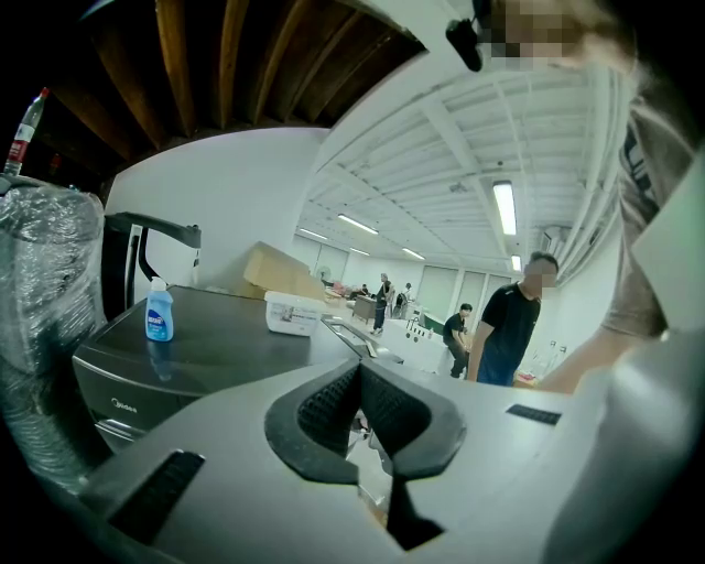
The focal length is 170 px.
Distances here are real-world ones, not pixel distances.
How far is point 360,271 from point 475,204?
4208mm

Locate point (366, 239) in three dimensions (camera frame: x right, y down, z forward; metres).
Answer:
(0.389, -1.360, 5.563)

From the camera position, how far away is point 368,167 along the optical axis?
217.3 cm

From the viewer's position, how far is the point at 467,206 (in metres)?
2.265

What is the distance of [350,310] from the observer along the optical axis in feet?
19.059

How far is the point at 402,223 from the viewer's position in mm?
3737

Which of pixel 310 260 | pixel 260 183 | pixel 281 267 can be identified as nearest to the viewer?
pixel 281 267

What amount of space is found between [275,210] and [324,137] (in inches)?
38.70

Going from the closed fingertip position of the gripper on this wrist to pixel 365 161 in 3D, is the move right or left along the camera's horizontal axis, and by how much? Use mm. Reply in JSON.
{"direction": "right", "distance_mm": 136}

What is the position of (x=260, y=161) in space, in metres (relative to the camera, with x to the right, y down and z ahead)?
(-0.835, -1.047, 1.171)

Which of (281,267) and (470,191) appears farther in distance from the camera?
(470,191)

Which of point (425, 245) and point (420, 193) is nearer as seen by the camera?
point (420, 193)

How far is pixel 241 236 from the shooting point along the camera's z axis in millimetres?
1264

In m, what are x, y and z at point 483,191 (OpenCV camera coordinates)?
(1.500, -1.035, 1.524)

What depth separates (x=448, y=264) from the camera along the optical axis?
16.105ft

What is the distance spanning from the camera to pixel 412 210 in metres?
3.121

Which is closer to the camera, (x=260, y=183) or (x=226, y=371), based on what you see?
(x=226, y=371)

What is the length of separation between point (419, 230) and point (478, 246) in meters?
1.600

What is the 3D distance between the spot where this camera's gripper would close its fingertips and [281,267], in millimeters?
1053

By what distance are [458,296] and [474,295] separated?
1.621 ft

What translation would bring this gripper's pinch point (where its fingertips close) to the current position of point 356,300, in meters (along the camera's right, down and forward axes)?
(0.039, 0.612, 5.124)

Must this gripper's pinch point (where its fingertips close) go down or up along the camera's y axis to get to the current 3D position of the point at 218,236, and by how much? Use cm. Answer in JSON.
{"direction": "up", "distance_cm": 41.1}

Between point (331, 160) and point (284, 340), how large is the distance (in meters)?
2.195

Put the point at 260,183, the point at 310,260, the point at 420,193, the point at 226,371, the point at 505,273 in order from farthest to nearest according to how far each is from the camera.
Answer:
1. the point at 310,260
2. the point at 505,273
3. the point at 420,193
4. the point at 260,183
5. the point at 226,371

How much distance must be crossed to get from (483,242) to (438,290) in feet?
6.827

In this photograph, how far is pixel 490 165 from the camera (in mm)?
1299

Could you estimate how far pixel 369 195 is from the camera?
2.705 m
